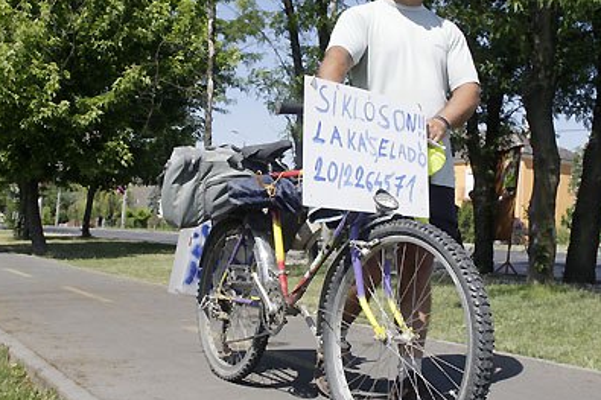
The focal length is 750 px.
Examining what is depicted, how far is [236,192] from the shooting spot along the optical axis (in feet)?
13.4

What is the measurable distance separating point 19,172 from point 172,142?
5.07 meters

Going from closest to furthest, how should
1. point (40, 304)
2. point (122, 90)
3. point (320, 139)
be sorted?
point (320, 139), point (40, 304), point (122, 90)

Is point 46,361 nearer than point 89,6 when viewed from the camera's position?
Yes

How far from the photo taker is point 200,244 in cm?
498

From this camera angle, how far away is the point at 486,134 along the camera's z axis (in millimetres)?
16756

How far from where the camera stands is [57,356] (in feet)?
17.0

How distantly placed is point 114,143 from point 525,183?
45.0 m

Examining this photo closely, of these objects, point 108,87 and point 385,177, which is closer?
point 385,177

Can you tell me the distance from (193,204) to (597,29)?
33.3ft

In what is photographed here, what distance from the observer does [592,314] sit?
8.06 metres

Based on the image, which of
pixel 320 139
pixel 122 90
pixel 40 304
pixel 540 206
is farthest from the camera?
pixel 122 90

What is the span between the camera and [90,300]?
355 inches

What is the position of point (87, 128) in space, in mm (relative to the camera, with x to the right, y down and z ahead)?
(-6117, -2056, 21650)

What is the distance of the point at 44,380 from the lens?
4.31 meters

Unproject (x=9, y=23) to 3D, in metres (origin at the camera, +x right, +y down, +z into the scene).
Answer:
(-7.68, -4.67, 19.91)

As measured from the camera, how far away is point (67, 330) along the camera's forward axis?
645 centimetres

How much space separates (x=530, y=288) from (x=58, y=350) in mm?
7160

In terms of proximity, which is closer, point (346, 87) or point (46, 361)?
point (346, 87)

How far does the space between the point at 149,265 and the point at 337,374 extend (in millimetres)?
13651

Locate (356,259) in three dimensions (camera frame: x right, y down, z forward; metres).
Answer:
(0.24, 0.25, 3.22)

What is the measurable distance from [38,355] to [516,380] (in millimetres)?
3156

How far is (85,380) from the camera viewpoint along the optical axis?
14.5 ft
